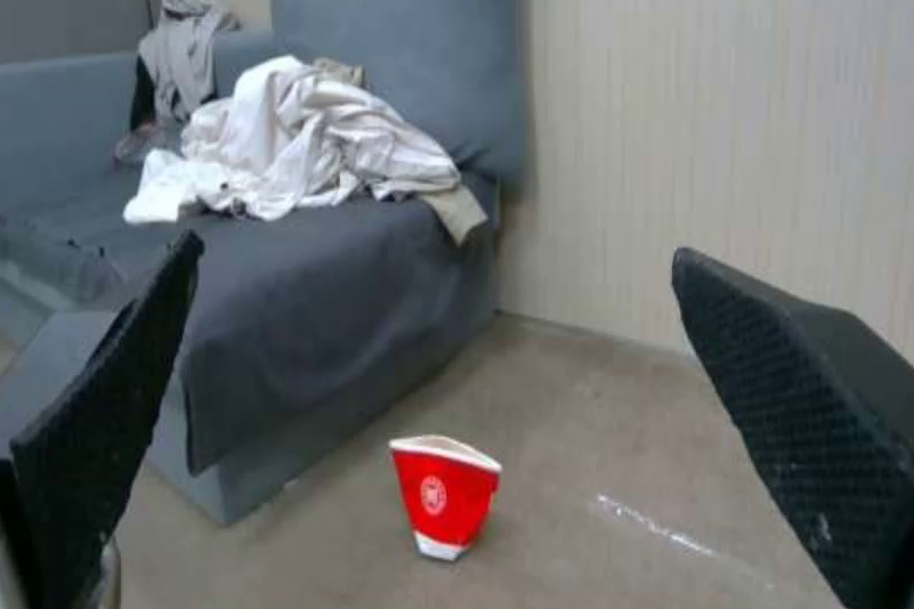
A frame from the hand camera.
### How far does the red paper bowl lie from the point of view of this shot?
Looks like 704 mm.

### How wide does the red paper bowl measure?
I'd say 131 mm.

